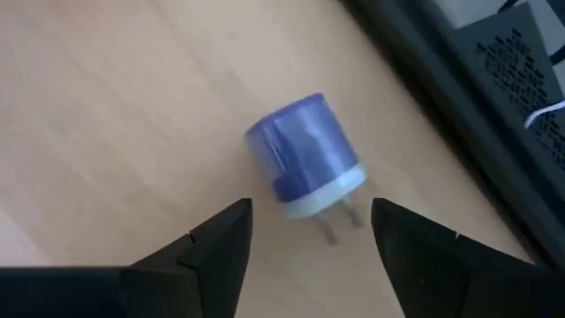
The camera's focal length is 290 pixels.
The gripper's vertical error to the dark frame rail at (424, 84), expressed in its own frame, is 4.3 cm up.
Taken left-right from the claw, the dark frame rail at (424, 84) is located 4.8 cm right.
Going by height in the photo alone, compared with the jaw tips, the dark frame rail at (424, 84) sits higher.
